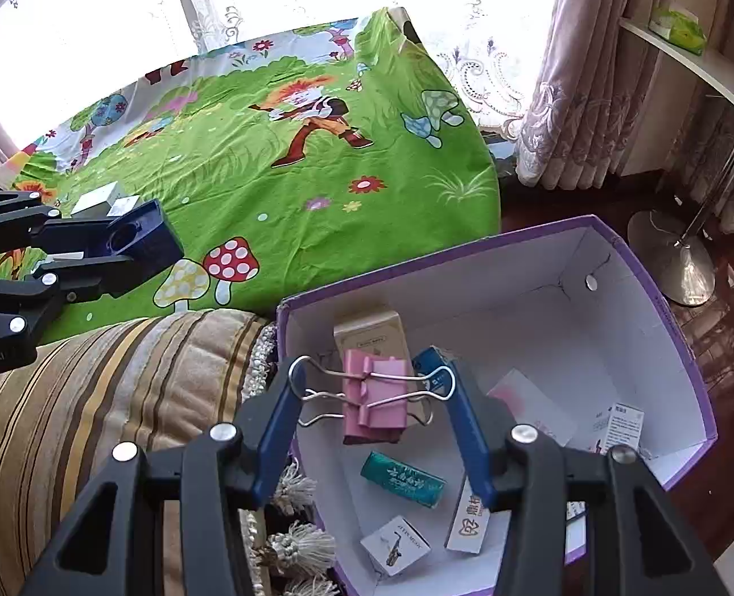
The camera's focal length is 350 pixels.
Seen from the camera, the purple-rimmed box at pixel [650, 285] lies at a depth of 9.1 inches.
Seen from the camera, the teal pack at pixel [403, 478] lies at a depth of 10.3 inches.
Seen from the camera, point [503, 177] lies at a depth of 40.4 inches.
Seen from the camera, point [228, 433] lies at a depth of 3.1 inches.
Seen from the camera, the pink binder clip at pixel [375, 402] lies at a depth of 4.5 inches.
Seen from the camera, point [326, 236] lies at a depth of 12.0 inches.
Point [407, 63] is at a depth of 14.2 inches.
